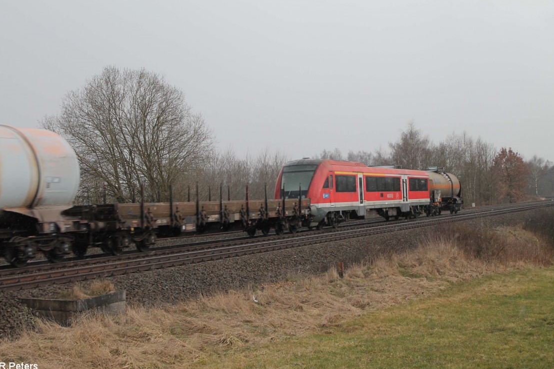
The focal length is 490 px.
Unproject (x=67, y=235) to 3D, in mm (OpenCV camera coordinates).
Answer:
(-5878, 1427, 13748)

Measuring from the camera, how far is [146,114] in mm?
31663

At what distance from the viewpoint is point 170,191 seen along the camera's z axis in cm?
1654

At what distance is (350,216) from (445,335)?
56.3 feet

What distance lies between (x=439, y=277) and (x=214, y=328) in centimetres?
798

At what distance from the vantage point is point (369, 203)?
84.9 feet

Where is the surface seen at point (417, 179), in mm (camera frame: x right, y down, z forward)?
(8954, -302, 31210)

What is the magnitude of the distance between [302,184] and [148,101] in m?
14.4

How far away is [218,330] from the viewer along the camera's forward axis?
8344mm

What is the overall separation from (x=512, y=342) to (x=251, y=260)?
26.5ft

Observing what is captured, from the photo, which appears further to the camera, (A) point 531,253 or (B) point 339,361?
(A) point 531,253

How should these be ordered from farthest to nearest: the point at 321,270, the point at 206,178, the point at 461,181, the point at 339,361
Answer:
the point at 461,181 → the point at 206,178 → the point at 321,270 → the point at 339,361

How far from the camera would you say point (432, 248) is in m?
17.3

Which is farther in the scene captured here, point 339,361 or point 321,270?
point 321,270

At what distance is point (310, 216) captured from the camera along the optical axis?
22854 mm

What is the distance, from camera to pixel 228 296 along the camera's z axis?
1075cm

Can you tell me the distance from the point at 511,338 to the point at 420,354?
1812 mm

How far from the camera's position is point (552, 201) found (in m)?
50.1

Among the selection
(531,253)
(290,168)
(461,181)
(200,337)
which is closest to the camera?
(200,337)

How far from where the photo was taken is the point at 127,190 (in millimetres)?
30384

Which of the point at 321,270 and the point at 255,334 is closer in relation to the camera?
the point at 255,334

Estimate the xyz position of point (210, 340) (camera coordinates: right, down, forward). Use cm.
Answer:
(-107, 252, 794)

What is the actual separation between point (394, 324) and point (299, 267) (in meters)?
5.72
